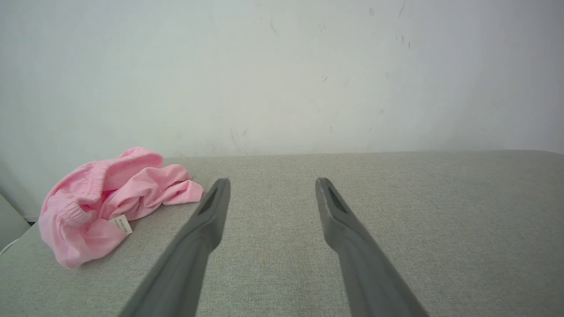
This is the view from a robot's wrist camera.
estimated depth of the spot at (x=251, y=253) - 245 mm
closer: the spot at (x=451, y=154) or the spot at (x=400, y=193) - the spot at (x=400, y=193)
distance from camera to the spot at (x=314, y=252) - 242 mm
the spot at (x=176, y=29) depth from viewpoint - 446 mm
the spot at (x=206, y=173) depth - 394 mm
